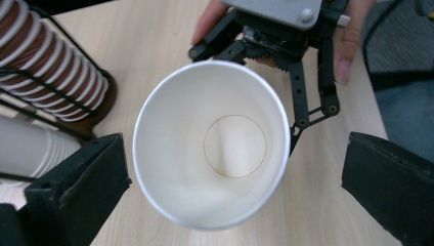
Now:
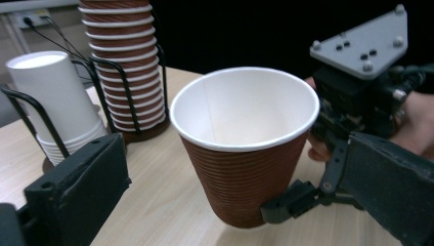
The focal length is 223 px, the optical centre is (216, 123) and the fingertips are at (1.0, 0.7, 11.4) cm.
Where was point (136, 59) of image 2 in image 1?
[26, 47]
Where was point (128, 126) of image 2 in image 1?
[79, 114]
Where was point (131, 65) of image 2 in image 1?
[26, 57]
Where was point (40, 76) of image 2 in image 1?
out of view
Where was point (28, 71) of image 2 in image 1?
out of view
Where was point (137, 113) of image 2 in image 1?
[77, 98]
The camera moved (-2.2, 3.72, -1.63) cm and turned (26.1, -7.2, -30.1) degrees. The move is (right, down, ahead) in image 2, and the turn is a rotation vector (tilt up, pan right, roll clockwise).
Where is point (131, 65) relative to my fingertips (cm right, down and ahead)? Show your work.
In image 1: (26, 57)
Lens distortion: small
Corrected for the turn = (26, 57) rotated by (-26.1, 7.2, 30.1) degrees = (108, 92)
Parallax in y = 92 - 65 = 27 px
Pixels from centre = 92 - 123 = -31 px
Depth = (focal length * move down - pixels from centre * move ahead) / parallax = (223 * 3.72 - (-31) * (-1.63)) / 27 = (829.56 - 50.53) / 27 = 779.03 / 27 = 28.9 cm
Right of the camera = (x - centre x) * depth / focal length = (131 - 216) * 28.9 / 223 = -11.0 cm
Down from the camera = (y - centre y) * depth / focal length = (65 - 123) * 28.9 / 223 = -7.5 cm
Offset = (right, down, depth) - fingertips = (-11.0, -7.5, 28.9) - (1.0, 0.7, 11.4) = (-12.0, -8.2, 17.5) cm
Would closing now pinch that exact spot? no
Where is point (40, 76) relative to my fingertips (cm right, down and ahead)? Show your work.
In image 1: out of view, so can't triangulate
Depth ≈ 22.0 cm
Right of the camera ≈ -17.6 cm
Down from the camera ≈ -4.7 cm
Offset = (right, down, depth) - fingertips = (-17.6, -4.7, 22.0) - (1.0, 0.7, 11.4) = (-18.6, -5.4, 10.6) cm
Would closing now pinch that exact spot? no
